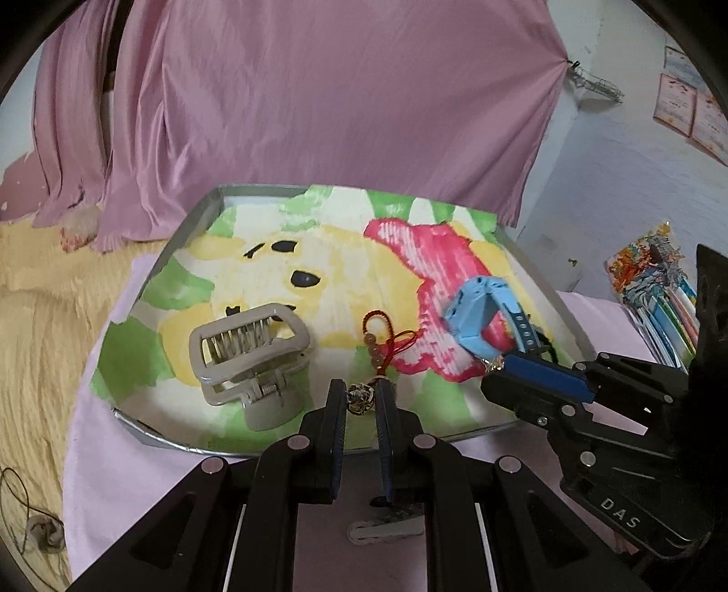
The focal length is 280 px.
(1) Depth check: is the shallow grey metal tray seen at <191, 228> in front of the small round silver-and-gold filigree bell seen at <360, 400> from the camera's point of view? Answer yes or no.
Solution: No
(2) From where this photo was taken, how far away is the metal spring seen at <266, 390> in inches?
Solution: Around 4.8 in.
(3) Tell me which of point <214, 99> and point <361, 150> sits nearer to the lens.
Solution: It's point <214, 99>.
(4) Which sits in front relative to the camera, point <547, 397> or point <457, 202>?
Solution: Pretty sure it's point <547, 397>.
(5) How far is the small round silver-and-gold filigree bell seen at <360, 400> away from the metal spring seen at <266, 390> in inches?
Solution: Looks like 1.8 in.
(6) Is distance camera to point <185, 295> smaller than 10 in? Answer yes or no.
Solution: Yes
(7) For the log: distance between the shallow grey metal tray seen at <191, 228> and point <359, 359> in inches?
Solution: Roughly 7.0 in.
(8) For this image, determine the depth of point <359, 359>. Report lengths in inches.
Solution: 6.8 in or so.
